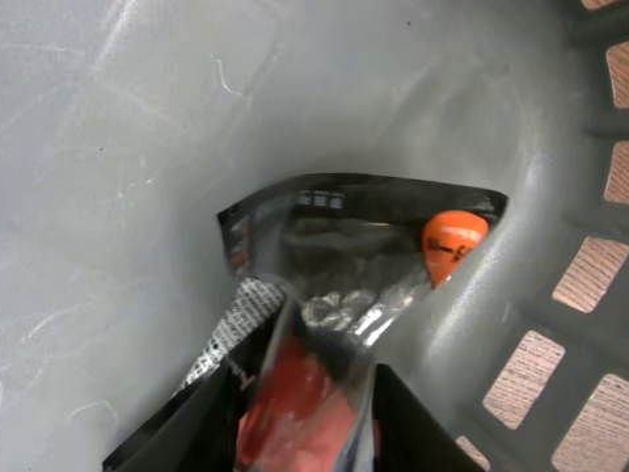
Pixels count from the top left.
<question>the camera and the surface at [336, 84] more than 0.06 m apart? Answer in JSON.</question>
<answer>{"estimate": true}</answer>
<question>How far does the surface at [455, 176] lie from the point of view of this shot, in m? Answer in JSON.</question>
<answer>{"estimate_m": 0.128}</answer>
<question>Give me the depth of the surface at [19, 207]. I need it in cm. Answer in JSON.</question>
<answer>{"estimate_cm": 9.9}</answer>
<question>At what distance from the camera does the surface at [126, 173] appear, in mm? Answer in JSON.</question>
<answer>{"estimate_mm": 104}</answer>
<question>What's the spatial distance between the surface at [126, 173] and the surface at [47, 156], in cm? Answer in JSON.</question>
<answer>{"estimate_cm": 1.8}</answer>
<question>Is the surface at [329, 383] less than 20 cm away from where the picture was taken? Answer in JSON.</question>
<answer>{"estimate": true}</answer>
